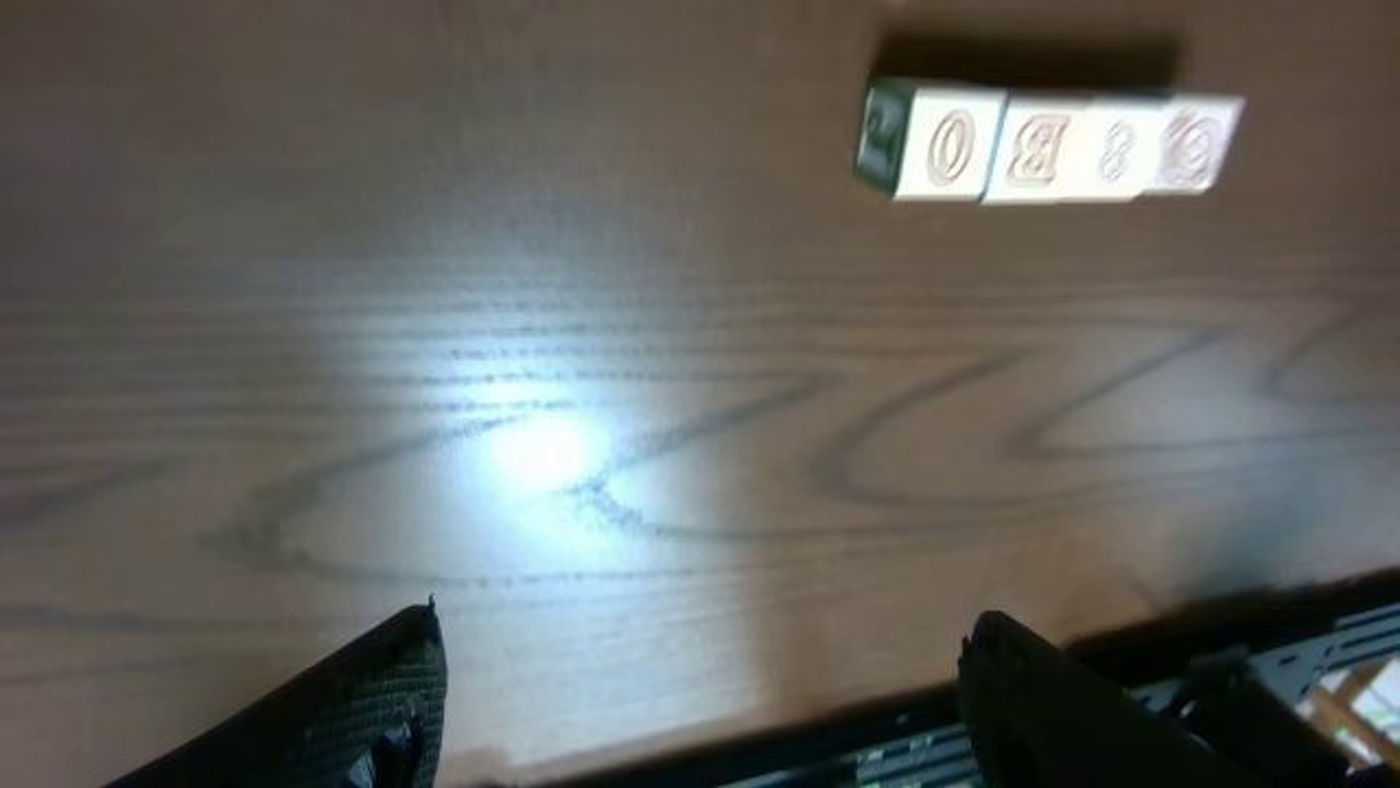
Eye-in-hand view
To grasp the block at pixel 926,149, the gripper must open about 0.038 metres.
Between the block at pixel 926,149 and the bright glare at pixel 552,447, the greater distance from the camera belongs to the bright glare.
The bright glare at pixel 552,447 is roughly 0.038 metres across.
